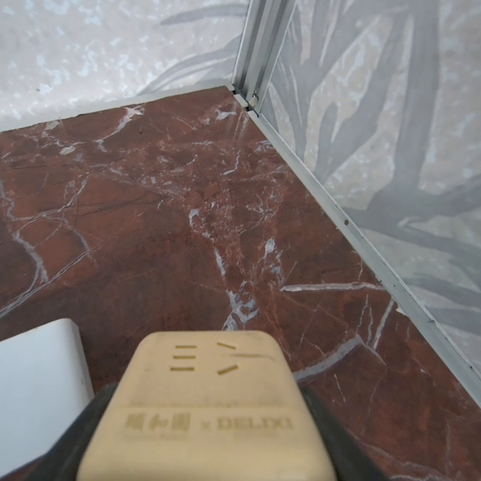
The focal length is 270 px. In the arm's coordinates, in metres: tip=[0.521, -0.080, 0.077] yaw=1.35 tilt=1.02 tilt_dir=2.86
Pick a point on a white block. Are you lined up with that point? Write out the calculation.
White block: at (16, 395)
Where the gripper would land if it went straight down: (193, 406)
Offset right in the picture: about -0.081 m
Offset up in the picture: about 0.001 m
Picture right, in the arm's axes = (cos(yaw), sin(yaw)) = (cos(1.35), sin(1.35)) = (0.219, 0.976)
Picture up, in the arm's axes = (-sin(yaw), cos(yaw)) = (-0.976, 0.219)
Move = offset right * picture right + offset up * picture up = -0.081 * (0.219, 0.976) + 0.001 * (-0.976, 0.219) = (-0.019, -0.079) m
New position = tip + move = (0.521, -0.080) + (-0.019, -0.079) = (0.502, -0.159) m
Length of the move = sqrt((-0.019)^2 + (-0.079)^2) = 0.081 m
Lined up (within 0.02 m)? 0.081 >= 0.02, so no
